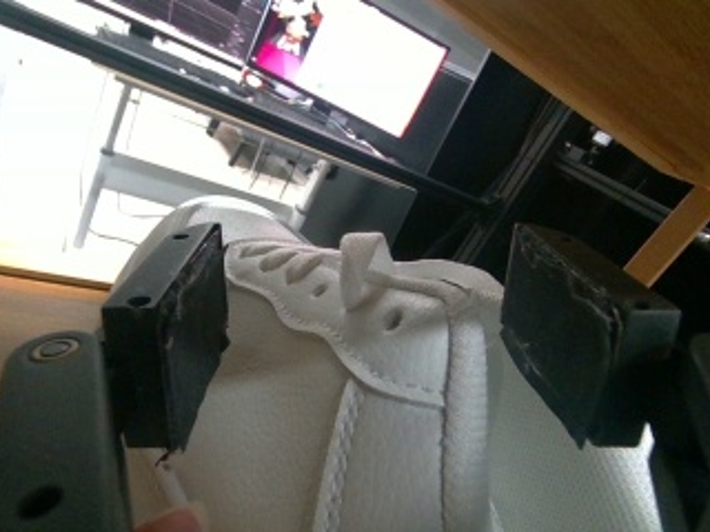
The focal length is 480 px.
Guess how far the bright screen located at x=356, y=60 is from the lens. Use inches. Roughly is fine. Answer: 64 inches.
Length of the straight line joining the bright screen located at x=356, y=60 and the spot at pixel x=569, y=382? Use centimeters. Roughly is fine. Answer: 170 centimeters.
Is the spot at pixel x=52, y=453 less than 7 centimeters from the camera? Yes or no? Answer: Yes.
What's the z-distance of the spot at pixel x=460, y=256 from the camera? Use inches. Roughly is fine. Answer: 62 inches.
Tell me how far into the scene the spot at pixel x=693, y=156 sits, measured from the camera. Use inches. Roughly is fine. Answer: 10 inches.
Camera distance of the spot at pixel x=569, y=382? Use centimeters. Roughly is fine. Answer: 9 centimeters.
